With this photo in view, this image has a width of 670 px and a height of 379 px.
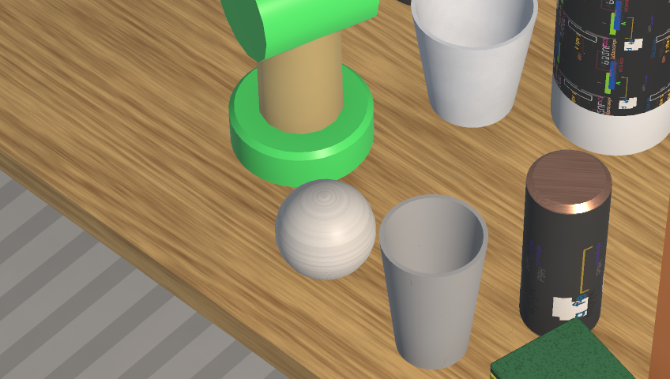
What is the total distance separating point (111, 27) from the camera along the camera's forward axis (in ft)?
6.295

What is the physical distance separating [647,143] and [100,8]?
413mm

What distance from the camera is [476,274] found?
164.2 centimetres

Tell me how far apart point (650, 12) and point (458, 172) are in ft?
0.606

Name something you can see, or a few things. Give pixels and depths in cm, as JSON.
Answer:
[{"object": "can", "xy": [564, 240], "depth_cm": 164.0}, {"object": "cup", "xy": [473, 72], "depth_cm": 179.2}]

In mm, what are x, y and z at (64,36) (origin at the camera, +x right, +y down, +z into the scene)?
(-195, -110, 1913)

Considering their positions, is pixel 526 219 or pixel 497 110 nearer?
pixel 526 219

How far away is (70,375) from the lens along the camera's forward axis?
2.645 metres

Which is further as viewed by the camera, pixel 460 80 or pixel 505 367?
pixel 460 80

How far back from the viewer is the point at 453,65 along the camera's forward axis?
1790 millimetres

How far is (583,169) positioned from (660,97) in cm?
17.8

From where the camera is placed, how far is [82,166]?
1829mm

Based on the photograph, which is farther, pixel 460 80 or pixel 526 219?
pixel 460 80

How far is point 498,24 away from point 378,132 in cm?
11.3

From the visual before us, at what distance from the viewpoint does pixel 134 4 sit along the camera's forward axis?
1934 millimetres

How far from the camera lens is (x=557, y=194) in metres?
1.626

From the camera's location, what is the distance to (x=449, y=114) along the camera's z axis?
6.043 feet

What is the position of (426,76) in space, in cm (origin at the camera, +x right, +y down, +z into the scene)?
(6.3, -7.8, 183.4)
